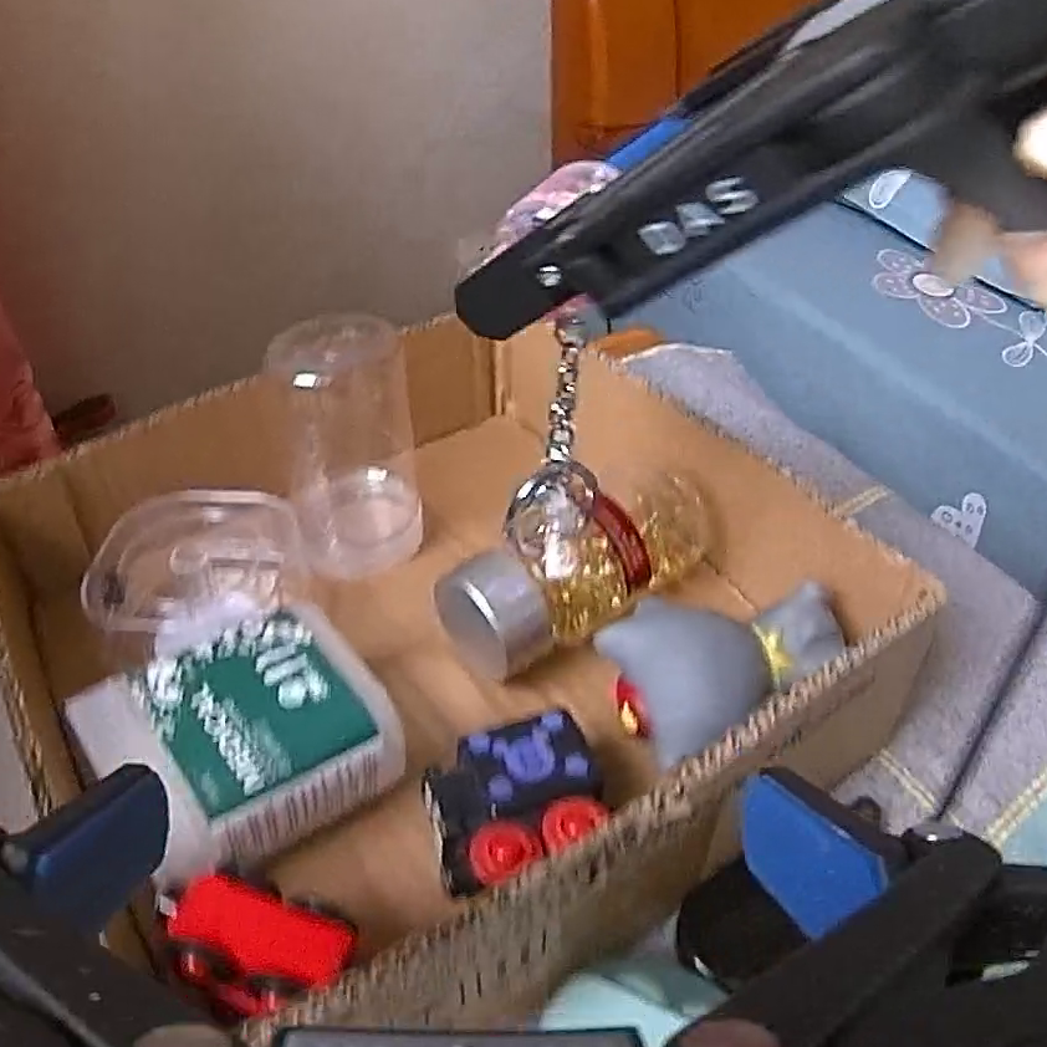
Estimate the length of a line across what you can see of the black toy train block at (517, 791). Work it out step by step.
Actual span ≈ 5.0 cm
Edge pixels: (435, 832), (593, 755)
Apparent span = √((593 - 435)² + (832 - 755)²) = 176 px
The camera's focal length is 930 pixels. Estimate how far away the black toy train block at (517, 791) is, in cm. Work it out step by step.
Depth = focal length · actual span / apparent span = 930 · 5.0 / 176 = 26.4 cm
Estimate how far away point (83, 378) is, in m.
1.033
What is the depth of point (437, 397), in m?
0.424
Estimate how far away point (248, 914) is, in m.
0.204
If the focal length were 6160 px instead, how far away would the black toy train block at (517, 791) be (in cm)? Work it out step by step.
Depth = focal length · actual span / apparent span = 6160 · 5.0 / 176 = 175.0 cm
